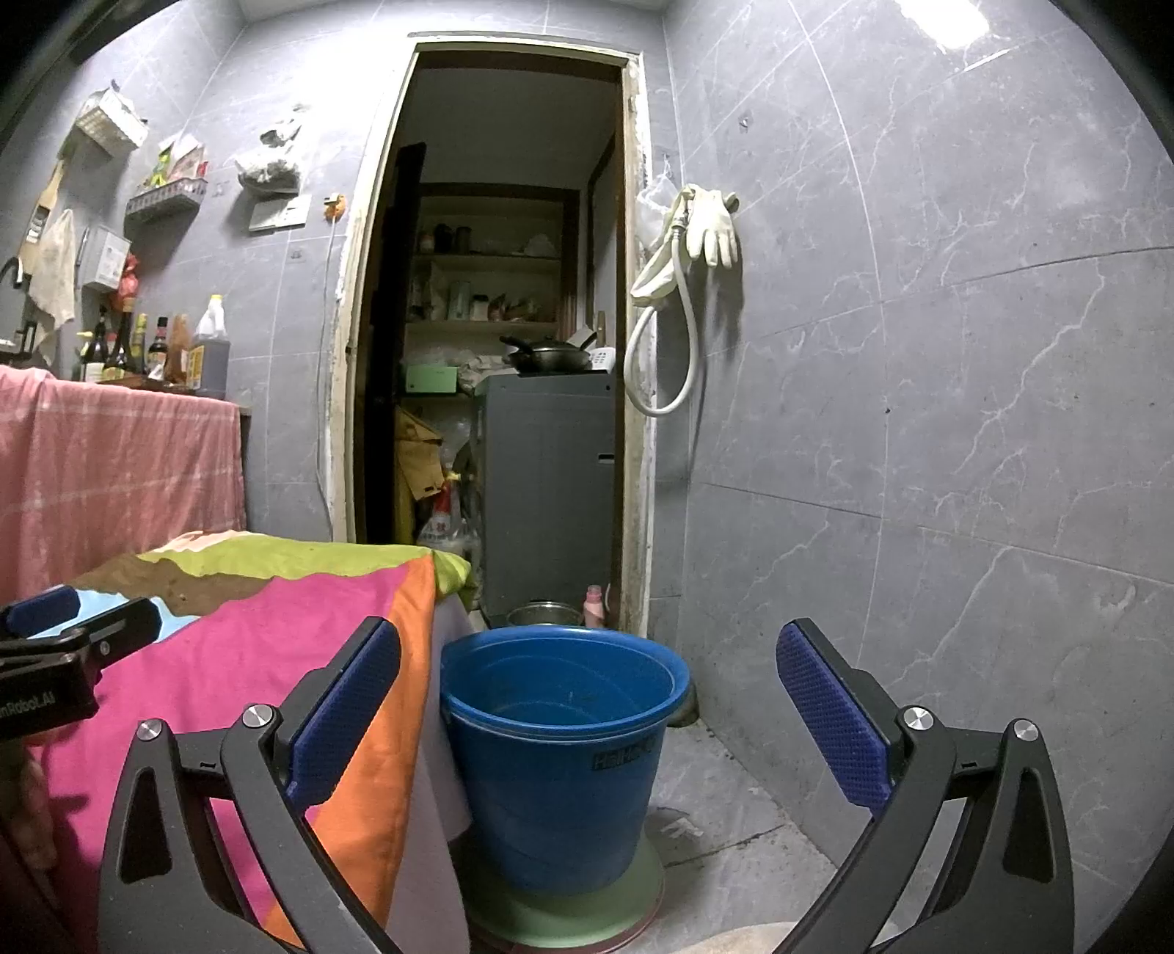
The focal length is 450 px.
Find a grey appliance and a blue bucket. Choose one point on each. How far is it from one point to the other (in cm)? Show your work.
Grey appliance: pixel (544, 432), depth ≈ 136.0 cm
Blue bucket: pixel (556, 717), depth ≈ 54.9 cm
Gap in the image plane ≈ 48.2 cm
Depth gap = 136.0 - 54.9 = 81.1 cm
Straight-line distance = √(gap in the image plane² + depth gap²) = √(48.2² + 81.1²) = 94.3 cm
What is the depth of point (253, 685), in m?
0.215
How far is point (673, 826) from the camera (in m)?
0.615
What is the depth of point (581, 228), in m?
2.096
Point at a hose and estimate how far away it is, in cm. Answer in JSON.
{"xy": [679, 273], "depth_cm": 87.3}
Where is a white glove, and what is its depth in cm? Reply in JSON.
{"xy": [711, 227], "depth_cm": 75.6}
